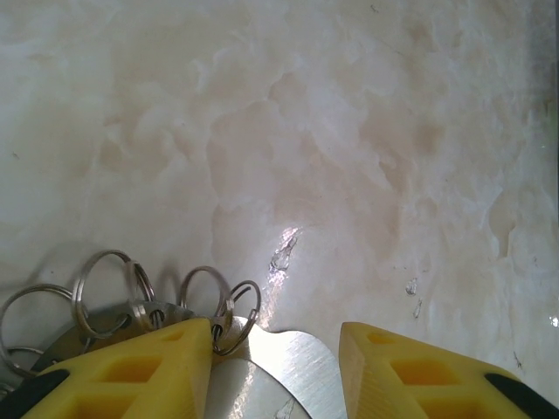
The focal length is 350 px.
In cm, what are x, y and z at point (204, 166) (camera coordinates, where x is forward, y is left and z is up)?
(12.0, 2.4, 1.6)

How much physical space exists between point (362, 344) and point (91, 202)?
3.27 inches

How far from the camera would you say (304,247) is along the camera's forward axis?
5.29 inches

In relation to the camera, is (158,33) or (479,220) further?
(479,220)

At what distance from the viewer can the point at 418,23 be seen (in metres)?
0.210

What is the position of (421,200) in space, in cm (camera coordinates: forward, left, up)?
(17.7, -7.6, 0.6)

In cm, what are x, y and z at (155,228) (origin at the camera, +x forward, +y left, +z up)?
(10.7, 3.7, -0.5)

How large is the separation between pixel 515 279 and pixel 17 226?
25.0 centimetres

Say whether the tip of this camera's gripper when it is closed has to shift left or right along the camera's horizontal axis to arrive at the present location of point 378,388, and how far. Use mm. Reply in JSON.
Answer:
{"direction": "right", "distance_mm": 19}

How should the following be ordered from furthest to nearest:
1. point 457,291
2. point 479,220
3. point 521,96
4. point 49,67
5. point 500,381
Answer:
1. point 521,96
2. point 479,220
3. point 457,291
4. point 49,67
5. point 500,381

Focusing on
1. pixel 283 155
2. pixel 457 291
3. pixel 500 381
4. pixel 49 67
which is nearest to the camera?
pixel 500 381

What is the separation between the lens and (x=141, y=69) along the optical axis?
0.377ft

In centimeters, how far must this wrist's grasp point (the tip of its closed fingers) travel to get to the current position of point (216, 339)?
2.6

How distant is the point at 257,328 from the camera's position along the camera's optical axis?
0.387 feet

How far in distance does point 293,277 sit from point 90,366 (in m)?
0.076

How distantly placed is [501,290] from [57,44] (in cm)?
24.2

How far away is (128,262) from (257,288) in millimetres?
44

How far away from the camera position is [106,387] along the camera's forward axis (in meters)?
0.060

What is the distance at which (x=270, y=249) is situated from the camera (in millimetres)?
127

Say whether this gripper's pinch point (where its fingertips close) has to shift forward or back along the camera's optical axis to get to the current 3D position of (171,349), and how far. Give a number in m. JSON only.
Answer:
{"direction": "back", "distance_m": 0.020}

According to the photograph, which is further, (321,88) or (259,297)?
(321,88)

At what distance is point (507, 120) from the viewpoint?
0.805 ft

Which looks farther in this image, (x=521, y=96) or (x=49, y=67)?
(x=521, y=96)

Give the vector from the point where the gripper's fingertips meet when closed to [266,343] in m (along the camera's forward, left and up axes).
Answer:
(0.025, 0.003, -0.011)

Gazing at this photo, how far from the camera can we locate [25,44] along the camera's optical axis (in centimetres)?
9.9

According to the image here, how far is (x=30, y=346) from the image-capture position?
0.086m

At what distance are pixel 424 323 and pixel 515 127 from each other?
0.181 metres
